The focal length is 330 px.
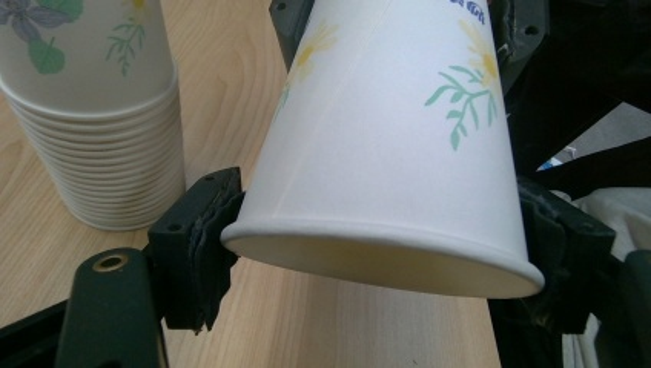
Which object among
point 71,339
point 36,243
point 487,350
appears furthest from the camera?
point 487,350

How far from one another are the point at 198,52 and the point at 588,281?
0.362 metres

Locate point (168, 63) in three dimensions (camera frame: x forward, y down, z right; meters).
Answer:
(0.154, -0.056, -0.072)

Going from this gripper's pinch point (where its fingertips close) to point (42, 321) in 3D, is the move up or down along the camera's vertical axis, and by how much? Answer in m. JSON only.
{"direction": "down", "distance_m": 0.018}

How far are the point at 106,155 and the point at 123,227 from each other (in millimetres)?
67

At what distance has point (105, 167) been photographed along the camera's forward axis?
0.534 feet

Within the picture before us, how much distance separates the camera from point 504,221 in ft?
0.185

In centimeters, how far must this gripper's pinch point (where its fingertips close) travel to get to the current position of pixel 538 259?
5.6

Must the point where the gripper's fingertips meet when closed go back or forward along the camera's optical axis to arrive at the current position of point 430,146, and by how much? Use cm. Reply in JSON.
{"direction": "back", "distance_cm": 5.8}

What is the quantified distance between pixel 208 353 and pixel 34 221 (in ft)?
0.431

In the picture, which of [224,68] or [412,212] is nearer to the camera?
[412,212]

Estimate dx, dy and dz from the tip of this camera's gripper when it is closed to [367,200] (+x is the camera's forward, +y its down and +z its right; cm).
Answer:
(-6.2, -0.4, -0.4)

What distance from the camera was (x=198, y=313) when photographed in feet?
0.229

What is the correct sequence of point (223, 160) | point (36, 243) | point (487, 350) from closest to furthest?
point (36, 243)
point (487, 350)
point (223, 160)

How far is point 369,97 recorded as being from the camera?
0.058 metres

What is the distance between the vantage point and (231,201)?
0.080 metres

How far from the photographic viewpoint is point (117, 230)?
20.6cm

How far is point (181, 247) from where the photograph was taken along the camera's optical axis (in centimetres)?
6.3

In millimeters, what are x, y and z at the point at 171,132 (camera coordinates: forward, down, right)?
(176, -27, -81)

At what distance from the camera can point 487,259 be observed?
1.99 inches

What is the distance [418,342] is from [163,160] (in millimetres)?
191

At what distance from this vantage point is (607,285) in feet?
0.205

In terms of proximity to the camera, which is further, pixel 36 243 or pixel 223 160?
pixel 223 160

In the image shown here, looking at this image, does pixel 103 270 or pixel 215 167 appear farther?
pixel 215 167

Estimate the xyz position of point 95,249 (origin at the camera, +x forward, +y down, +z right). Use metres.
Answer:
(0.196, 0.039, -0.136)

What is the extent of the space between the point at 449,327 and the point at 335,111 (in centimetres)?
21.5

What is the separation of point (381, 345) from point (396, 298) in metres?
0.034
